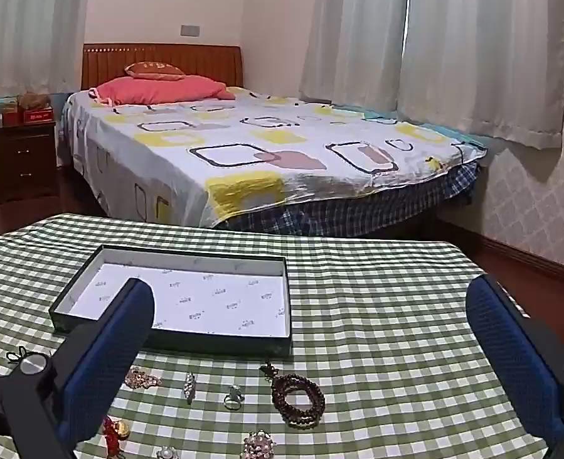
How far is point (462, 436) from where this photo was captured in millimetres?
343

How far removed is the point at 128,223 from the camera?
0.84 m

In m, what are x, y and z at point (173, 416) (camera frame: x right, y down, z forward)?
(-0.118, 0.204, 0.370)

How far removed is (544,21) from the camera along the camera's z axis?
1.18 metres

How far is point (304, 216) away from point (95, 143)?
1.12 meters

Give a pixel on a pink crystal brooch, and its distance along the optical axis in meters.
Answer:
(258, 448), 0.335 meters

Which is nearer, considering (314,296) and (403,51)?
(314,296)

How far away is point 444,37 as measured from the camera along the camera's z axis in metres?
1.61

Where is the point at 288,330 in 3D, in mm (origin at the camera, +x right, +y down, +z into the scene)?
(7, 133, 495)

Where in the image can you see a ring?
(233,397)

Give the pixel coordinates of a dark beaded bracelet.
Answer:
(298, 397)

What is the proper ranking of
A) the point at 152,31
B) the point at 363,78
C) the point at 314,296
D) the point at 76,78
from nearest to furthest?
the point at 314,296
the point at 363,78
the point at 76,78
the point at 152,31

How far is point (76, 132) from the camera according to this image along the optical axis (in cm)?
197.1

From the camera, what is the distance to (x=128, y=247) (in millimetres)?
639

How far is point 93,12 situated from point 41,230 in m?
2.22

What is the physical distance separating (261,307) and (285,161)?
60.6 cm

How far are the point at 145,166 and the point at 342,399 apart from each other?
0.93 m

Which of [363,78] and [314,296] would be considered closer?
[314,296]

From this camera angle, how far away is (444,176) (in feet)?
4.89

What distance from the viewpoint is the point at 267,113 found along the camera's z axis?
1.97 metres
